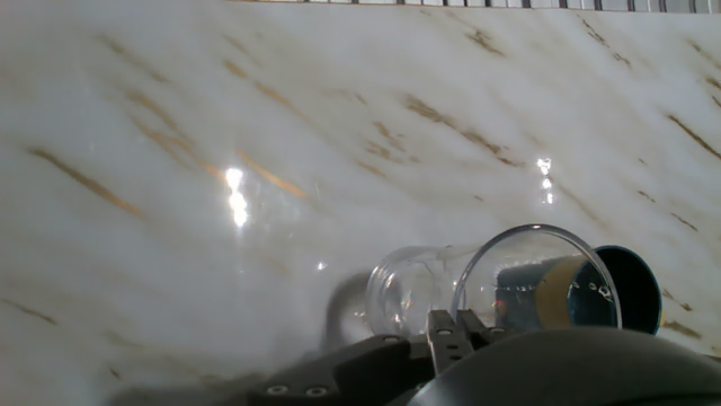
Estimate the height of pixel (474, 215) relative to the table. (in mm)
Its height is 0 millimeters.

